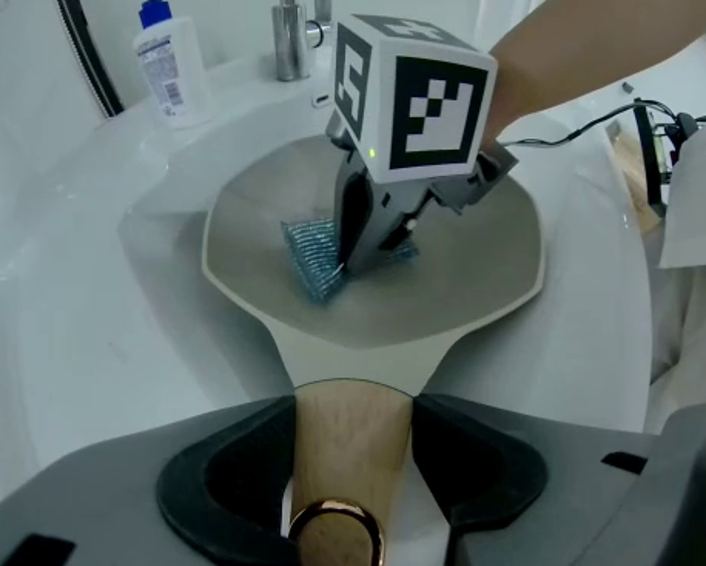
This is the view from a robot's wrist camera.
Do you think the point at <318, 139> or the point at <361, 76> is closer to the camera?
The point at <361, 76>.
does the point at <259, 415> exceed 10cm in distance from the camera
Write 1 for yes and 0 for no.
0
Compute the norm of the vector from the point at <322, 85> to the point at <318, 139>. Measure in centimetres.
9cm.
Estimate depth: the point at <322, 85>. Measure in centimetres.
26cm.
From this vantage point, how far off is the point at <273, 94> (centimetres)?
24cm.
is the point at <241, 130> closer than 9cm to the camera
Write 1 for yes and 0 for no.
0
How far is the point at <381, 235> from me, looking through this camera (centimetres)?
17cm.
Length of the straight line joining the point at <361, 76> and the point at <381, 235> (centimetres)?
11cm.
